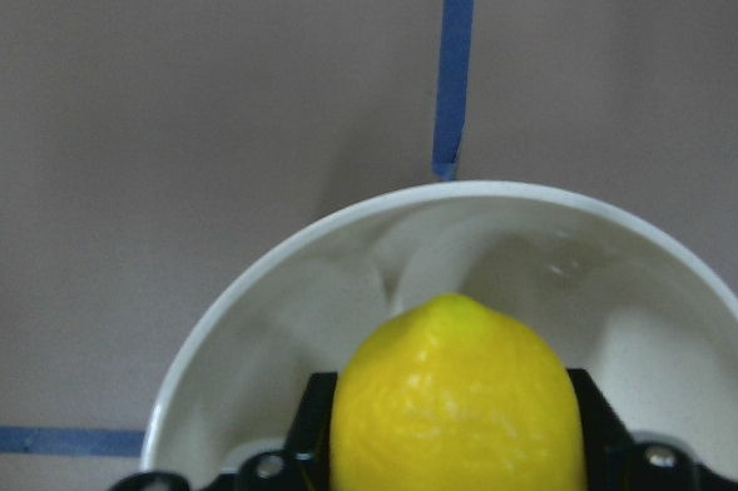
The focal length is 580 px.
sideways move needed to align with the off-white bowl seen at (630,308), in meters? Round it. 0.07 m right.
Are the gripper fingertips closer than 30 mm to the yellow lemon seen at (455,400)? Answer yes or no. No.
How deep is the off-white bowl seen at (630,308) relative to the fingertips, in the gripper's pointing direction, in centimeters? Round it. About 4 cm, forward only.
